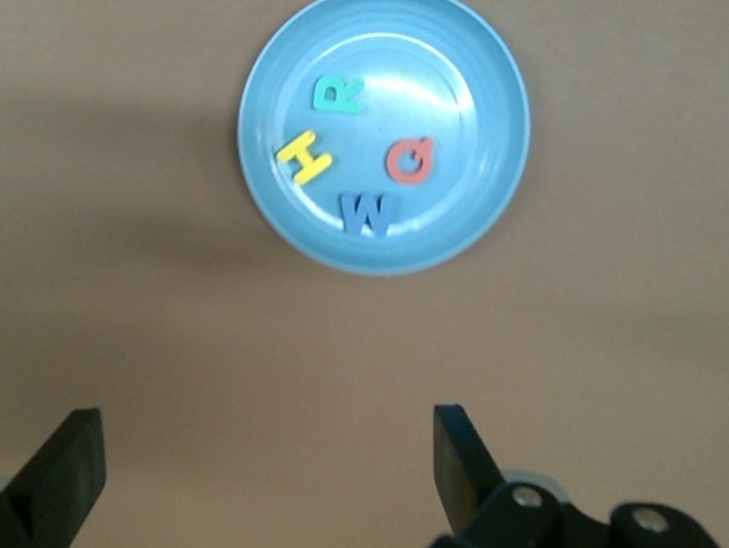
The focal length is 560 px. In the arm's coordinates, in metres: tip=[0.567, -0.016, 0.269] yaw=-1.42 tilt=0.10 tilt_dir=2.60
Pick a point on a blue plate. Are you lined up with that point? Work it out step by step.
Blue plate: at (385, 108)
Going straight down, the gripper lands at: (310, 224)
Gap right in the picture ≈ 0.053 m
Gap up in the picture ≈ 0.083 m
Picture right, in the arm's axes = (cos(yaw), sin(yaw)) = (cos(-1.42), sin(-1.42)) = (0.150, -0.989)
Picture up, in the arm's axes = (-sin(yaw), cos(yaw)) = (0.989, 0.150)
Move = gap right * picture right + gap up * picture up = 0.053 * (0.150, -0.989) + 0.083 * (0.989, 0.150) = (0.090, -0.040) m
Goal = tip + move = (0.567, -0.016) + (0.090, -0.040) = (0.657, -0.056) m
Distance to move = sqrt(0.090^2 + (-0.040)^2) = 0.098 m
Lined up (within 0.02 m)? 0.098 >= 0.02, so no
